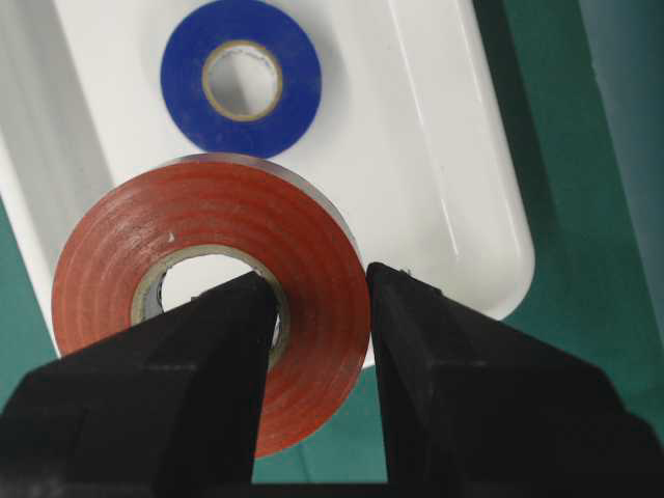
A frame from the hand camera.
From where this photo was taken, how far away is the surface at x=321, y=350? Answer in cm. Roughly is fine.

15 cm

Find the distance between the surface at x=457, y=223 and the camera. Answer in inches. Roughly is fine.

14 in

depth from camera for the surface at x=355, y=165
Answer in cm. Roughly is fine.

34 cm

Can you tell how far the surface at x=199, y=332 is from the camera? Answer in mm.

104 mm

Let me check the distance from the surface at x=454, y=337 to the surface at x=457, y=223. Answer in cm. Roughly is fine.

26 cm

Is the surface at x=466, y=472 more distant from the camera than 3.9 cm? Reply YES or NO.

YES

